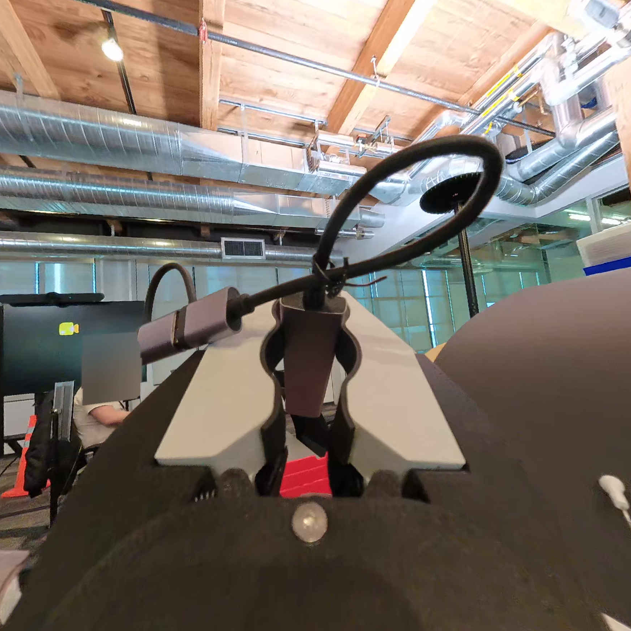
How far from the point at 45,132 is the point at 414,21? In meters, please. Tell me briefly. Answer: The point at 414,21 and the point at 45,132 sit about 2.755 meters from each other.
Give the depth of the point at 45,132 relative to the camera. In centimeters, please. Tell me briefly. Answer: In this image, the depth of the point at 45,132 is roughly 217.2 centimeters.
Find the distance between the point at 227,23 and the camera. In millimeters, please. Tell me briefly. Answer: Seen from the camera, the point at 227,23 lies at a depth of 2137 millimeters.
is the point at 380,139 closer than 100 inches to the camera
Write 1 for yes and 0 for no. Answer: 0
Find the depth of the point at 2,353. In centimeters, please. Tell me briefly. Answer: The range from the camera to the point at 2,353 is 59.0 centimeters.
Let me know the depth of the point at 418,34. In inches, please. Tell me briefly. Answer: The camera sees the point at 418,34 at a depth of 94.1 inches.
